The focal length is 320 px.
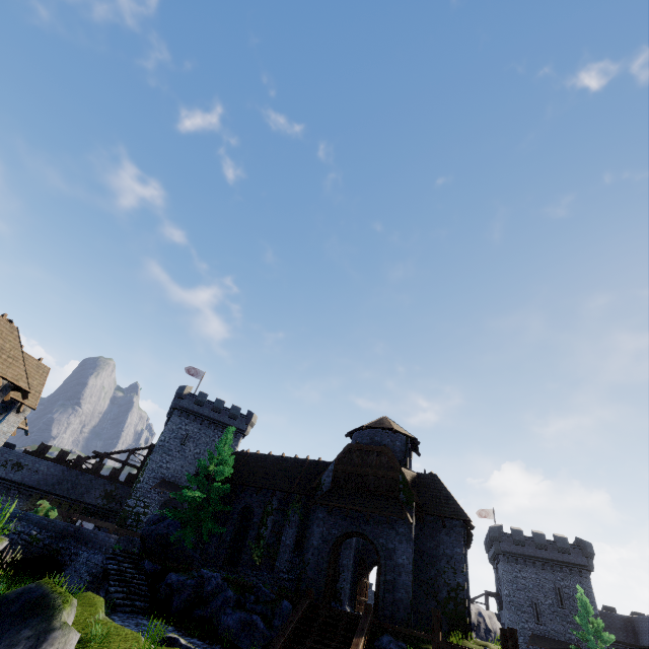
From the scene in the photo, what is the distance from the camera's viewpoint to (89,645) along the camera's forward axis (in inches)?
288

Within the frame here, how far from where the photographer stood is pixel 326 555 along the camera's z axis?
62.6 feet

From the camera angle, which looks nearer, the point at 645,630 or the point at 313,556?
the point at 313,556

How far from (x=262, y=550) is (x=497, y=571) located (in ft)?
144

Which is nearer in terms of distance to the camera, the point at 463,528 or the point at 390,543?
the point at 390,543

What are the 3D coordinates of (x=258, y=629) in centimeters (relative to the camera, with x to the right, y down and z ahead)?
(-287, 1317, 1402)

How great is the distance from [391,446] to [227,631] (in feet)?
51.6

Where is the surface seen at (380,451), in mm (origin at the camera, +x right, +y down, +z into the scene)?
(3889, 8794, 22422)

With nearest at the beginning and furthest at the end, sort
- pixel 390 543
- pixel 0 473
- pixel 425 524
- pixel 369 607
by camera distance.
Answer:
pixel 369 607 < pixel 390 543 < pixel 425 524 < pixel 0 473

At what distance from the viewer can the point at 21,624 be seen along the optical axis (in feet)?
19.8

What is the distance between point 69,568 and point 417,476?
21587mm

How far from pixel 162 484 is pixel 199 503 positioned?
62.6 ft

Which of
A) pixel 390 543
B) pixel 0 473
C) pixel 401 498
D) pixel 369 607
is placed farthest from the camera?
pixel 0 473

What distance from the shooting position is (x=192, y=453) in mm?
42156

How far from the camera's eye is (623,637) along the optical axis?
3800 centimetres

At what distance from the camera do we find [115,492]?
3816 cm

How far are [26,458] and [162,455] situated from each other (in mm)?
13388

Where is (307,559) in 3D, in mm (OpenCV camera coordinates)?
(-1000, 14028, 19391)

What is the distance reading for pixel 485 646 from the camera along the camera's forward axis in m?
16.4

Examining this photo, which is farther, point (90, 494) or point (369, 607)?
point (90, 494)

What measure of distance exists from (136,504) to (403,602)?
108ft

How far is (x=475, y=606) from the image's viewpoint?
2483 centimetres

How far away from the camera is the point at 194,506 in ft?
76.7
